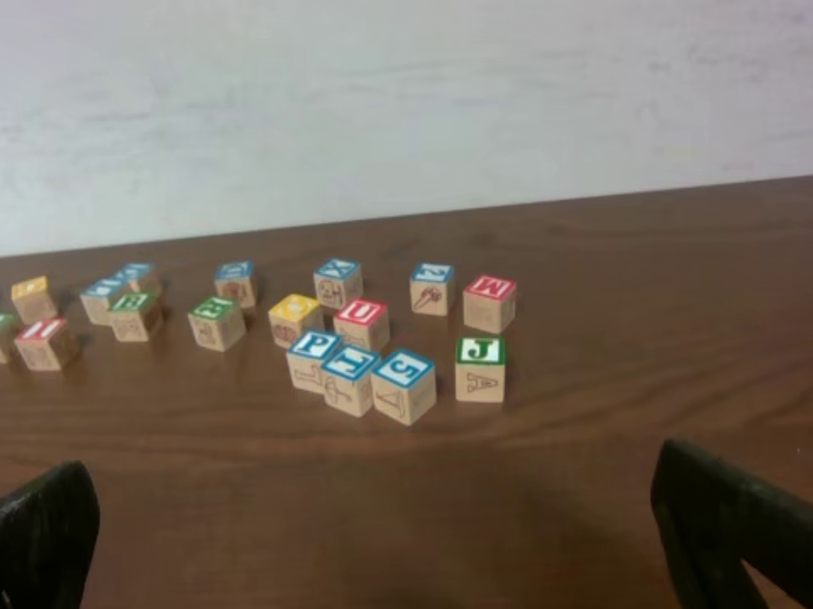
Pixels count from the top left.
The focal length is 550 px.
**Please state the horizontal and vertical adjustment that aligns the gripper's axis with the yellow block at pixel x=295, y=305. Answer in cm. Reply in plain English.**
Shift 5.1 cm left and 10.5 cm down.

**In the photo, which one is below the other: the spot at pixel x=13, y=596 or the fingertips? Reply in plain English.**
In the photo, the spot at pixel x=13, y=596 is below the fingertips.

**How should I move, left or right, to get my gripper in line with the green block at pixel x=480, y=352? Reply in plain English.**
Right for the green block at pixel x=480, y=352.

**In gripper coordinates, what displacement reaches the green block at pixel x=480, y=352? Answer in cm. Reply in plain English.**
It's 7.4 cm right, 10.1 cm down and 23.0 cm forward in the gripper's frame.

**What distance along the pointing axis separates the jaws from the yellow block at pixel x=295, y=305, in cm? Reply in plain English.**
It's 30.8 cm.

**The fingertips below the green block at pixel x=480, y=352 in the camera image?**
Yes.

